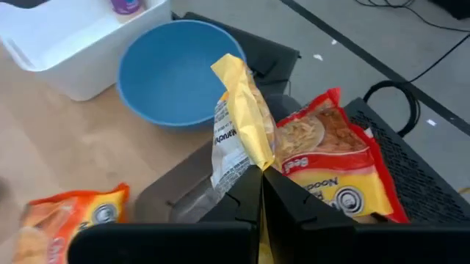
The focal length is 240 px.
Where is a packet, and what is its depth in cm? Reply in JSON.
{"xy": [57, 215], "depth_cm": 24.4}
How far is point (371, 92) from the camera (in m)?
1.21
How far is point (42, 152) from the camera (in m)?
0.31
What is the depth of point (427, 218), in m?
0.56
